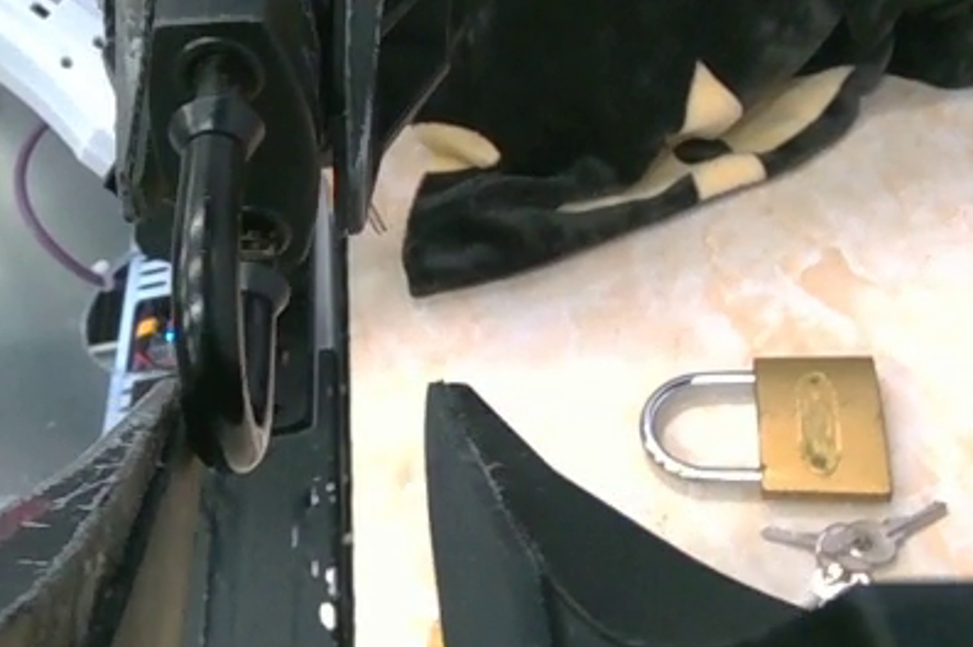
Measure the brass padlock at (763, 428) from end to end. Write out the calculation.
Actual size ~ 10.1 cm
Edges: (640, 428), (885, 428)
Apparent size = 885 - 640 = 245 px
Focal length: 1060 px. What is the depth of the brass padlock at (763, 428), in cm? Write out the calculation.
Distance = focal length * actual size / apparent size = 1060 * 10.1 / 245 = 43.7 cm
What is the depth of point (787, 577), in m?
0.430
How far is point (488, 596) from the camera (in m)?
0.092
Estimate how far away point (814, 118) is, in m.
0.555
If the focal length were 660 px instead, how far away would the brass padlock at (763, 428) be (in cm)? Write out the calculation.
Distance = focal length * actual size / apparent size = 660 * 10.1 / 245 = 27.2 cm
